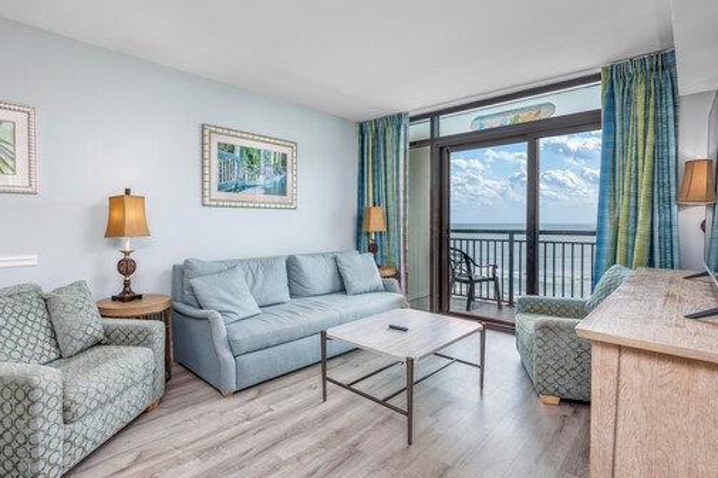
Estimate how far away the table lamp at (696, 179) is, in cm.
256.4
